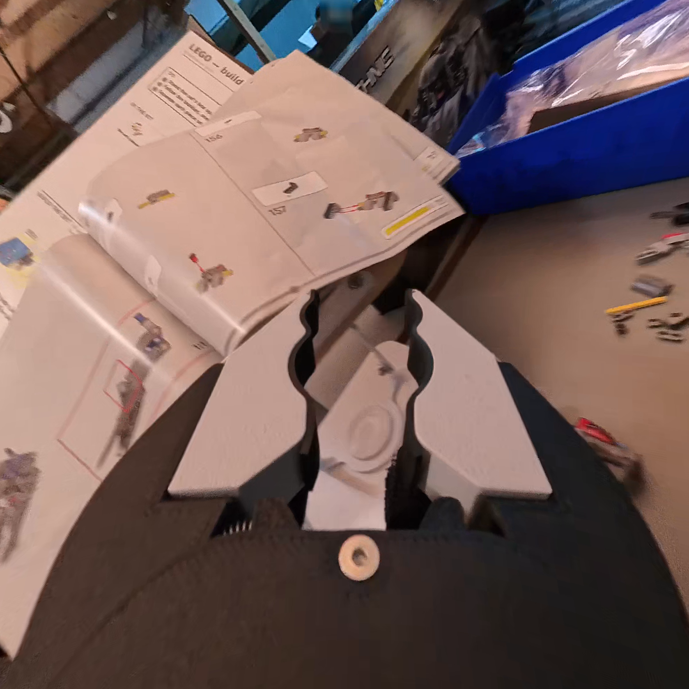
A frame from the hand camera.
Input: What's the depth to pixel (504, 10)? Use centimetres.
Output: 162.1cm.
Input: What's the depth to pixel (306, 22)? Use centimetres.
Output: 465.7cm.
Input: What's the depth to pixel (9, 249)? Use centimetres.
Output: 30.0cm.
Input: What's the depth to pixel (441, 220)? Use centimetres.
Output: 23.7cm.
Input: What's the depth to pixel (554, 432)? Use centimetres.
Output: 7.1cm.
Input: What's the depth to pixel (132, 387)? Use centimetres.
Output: 24.2cm.
